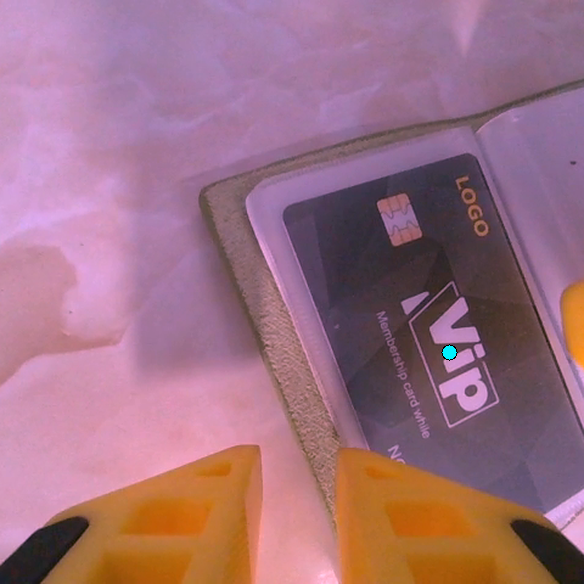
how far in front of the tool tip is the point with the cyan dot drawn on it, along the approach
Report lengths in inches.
0.9
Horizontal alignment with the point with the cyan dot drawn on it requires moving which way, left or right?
right
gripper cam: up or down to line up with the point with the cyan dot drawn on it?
up
